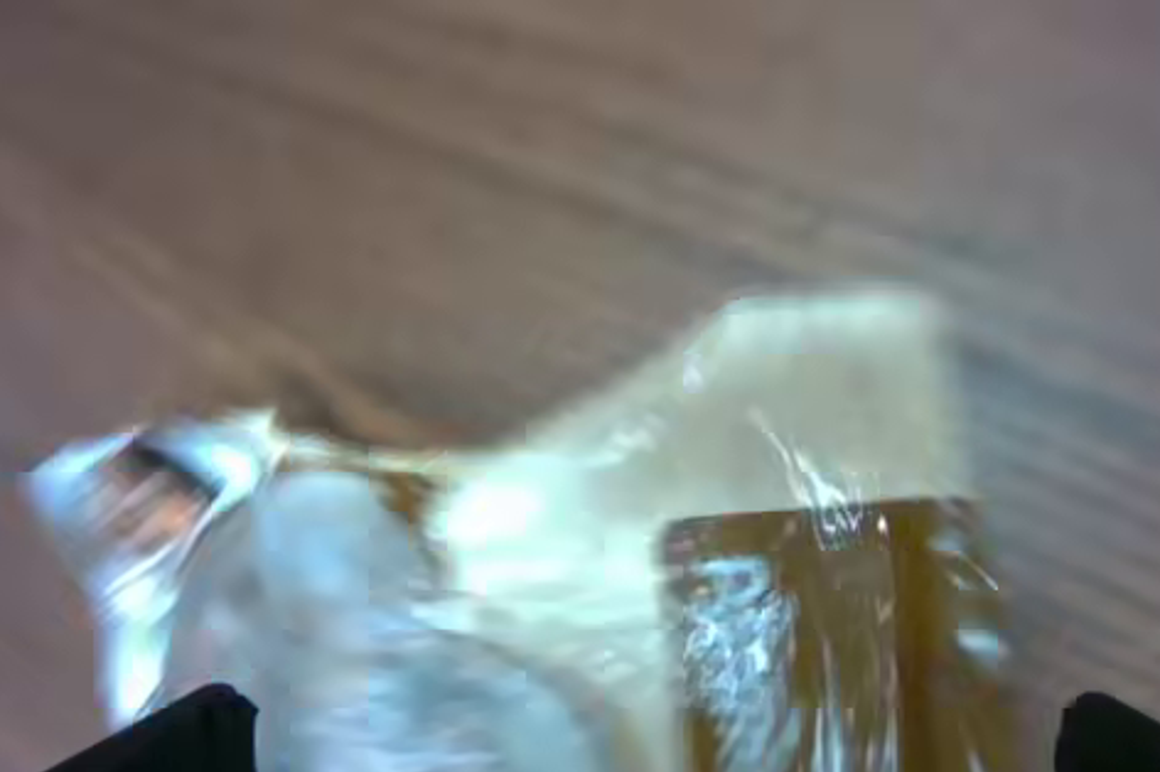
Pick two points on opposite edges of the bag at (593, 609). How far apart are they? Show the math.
True size ≈ 25.1 cm
Edges: (105, 644), (995, 582)
Apparent size = √((995 − 105)² + (644 − 582)²) = 892 px
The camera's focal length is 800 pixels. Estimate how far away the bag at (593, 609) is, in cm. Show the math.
Distance from the camera = focal length × true size ÷ apparent size = 800 × 25.1 ÷ 892 = 22.5 cm
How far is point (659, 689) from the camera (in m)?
0.208
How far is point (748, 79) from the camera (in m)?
0.211
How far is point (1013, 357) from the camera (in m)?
0.198
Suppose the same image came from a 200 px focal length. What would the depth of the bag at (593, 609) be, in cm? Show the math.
Distance from the camera = focal length × true size ÷ apparent size = 200 × 25.1 ÷ 892 = 5.6 cm
